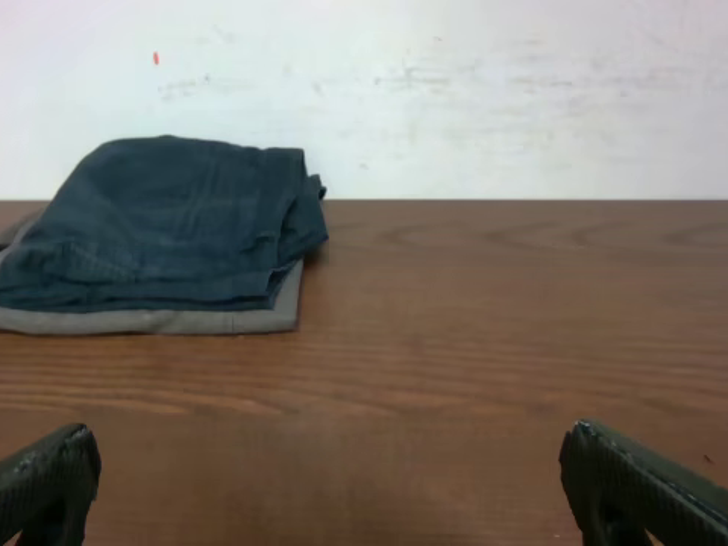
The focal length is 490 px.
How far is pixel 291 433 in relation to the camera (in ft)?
0.997

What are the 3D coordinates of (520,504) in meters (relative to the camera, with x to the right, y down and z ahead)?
(0.084, 0.125, 0.270)

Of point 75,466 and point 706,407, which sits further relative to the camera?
point 706,407

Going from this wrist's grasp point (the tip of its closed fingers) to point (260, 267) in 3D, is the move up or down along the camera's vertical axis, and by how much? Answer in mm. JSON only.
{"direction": "up", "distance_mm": 38}

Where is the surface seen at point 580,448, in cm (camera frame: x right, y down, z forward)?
(4.0, 3.2, 9.3)

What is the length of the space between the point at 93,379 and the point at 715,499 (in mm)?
362

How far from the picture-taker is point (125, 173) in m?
0.480

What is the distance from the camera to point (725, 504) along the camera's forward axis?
0.065 meters

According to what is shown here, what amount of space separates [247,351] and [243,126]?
0.300m

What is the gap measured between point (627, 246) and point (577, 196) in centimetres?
12.2

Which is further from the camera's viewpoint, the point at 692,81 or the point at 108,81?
the point at 692,81

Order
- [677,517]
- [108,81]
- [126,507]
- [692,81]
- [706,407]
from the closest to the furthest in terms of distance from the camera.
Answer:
[677,517] < [126,507] < [706,407] < [108,81] < [692,81]

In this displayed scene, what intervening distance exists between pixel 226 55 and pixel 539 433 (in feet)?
1.529

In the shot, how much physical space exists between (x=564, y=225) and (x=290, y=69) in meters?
0.351

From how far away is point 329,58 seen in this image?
0.527 m

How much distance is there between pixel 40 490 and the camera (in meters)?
0.073

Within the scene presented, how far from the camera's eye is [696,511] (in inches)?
2.58

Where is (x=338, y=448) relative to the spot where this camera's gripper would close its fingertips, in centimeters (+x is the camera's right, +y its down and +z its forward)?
(-0.8, 7.1, 20.1)

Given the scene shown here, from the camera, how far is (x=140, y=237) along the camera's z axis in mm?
414

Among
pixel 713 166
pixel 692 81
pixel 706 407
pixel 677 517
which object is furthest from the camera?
pixel 713 166

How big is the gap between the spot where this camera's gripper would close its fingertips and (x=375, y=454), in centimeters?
21.2

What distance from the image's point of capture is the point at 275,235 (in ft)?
1.355

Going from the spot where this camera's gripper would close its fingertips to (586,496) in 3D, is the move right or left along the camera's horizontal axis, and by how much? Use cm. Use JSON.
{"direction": "right", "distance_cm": 4.7}

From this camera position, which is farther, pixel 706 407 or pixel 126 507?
pixel 706 407

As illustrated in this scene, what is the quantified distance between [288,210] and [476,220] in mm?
231

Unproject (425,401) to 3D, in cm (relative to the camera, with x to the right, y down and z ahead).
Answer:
(4.0, 8.5, 33.2)

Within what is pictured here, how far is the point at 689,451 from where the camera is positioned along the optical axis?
30.6cm
